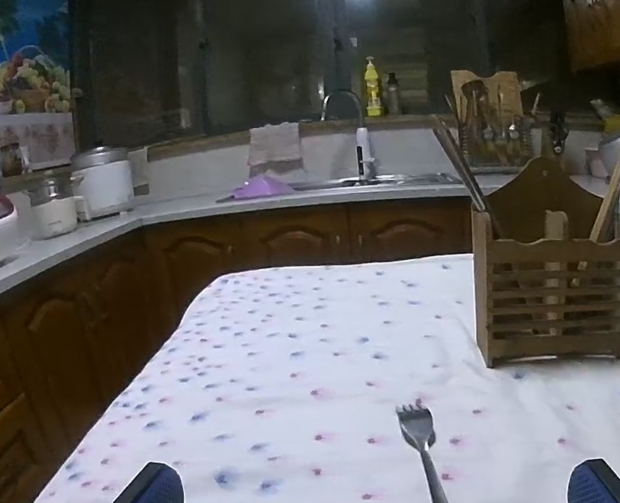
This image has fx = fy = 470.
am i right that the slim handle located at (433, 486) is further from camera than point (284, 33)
no

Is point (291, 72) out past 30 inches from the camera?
yes

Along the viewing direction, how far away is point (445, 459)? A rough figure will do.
about 11 inches

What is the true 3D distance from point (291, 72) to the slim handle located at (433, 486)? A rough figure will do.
about 81 inches

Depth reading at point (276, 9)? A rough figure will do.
about 80 inches

